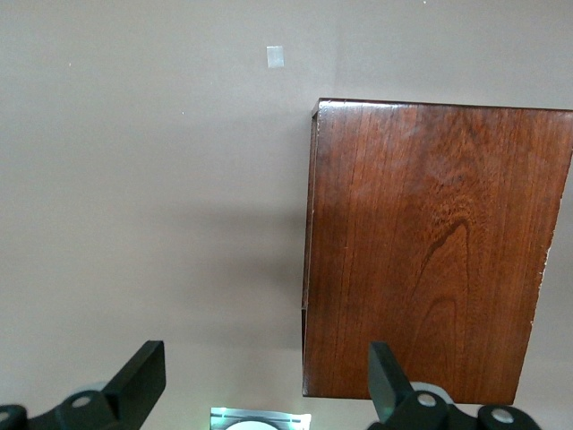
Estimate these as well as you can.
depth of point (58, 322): 63.2 cm.
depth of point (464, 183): 35.2 cm.
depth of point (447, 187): 35.3 cm.
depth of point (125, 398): 11.7 cm.
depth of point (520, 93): 52.5 cm.
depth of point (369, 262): 37.5 cm.
